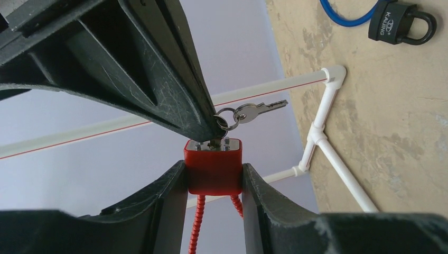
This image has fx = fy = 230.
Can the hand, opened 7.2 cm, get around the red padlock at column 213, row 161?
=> yep
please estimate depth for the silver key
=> roughly 13.3 cm
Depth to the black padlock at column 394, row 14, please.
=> roughly 31.8 cm
